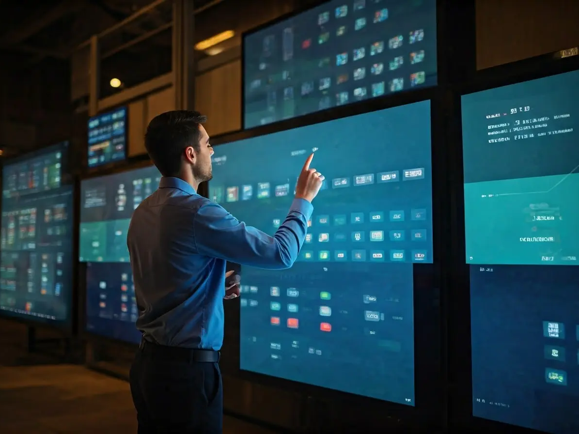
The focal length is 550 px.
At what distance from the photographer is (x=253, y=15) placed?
10.5ft

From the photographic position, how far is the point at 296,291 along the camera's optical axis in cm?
231

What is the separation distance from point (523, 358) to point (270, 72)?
1658 millimetres

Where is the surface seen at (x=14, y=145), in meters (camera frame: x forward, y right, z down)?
(6.64, -3.30, -0.86)

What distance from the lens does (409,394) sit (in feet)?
6.35

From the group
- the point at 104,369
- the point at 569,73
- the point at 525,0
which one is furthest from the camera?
the point at 104,369

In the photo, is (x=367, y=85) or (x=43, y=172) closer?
(x=367, y=85)

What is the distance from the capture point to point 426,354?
189cm

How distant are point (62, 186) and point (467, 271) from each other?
11.0 feet

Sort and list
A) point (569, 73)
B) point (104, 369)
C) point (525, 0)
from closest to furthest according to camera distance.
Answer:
point (569, 73)
point (525, 0)
point (104, 369)

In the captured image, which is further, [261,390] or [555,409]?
[261,390]

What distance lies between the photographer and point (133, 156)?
3.81 m

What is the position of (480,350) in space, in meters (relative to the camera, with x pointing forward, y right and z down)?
(1.77, 0.61, 0.42)

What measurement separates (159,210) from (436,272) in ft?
3.05

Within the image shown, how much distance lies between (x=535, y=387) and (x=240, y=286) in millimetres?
1350

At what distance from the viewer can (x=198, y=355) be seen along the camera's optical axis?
1.48 metres

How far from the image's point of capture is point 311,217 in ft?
7.47

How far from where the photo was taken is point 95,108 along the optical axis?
14.0ft

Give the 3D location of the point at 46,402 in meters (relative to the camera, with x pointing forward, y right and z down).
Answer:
(3.23, -1.41, 1.08)

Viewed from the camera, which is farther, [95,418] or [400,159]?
[95,418]

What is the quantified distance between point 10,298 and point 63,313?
1.04 meters

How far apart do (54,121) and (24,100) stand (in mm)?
392

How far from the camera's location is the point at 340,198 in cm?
217
